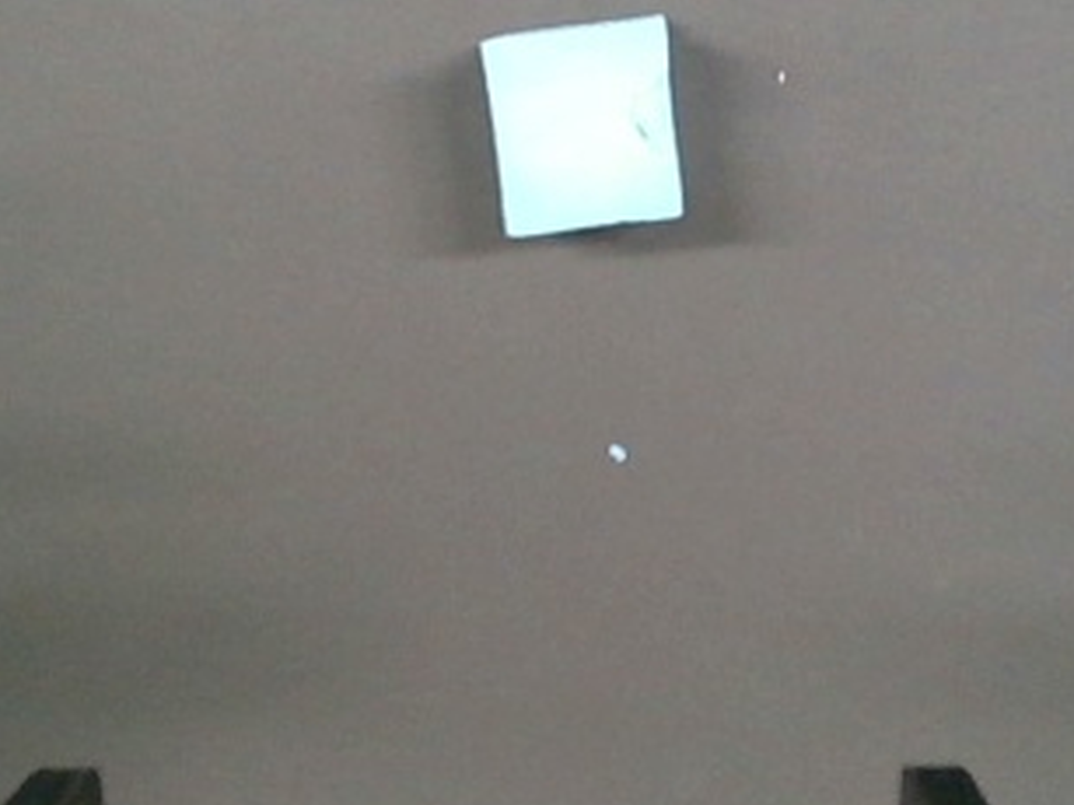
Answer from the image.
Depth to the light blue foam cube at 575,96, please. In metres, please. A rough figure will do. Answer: 0.42 metres
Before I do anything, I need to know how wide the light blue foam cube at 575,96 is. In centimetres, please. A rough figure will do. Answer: 6 centimetres
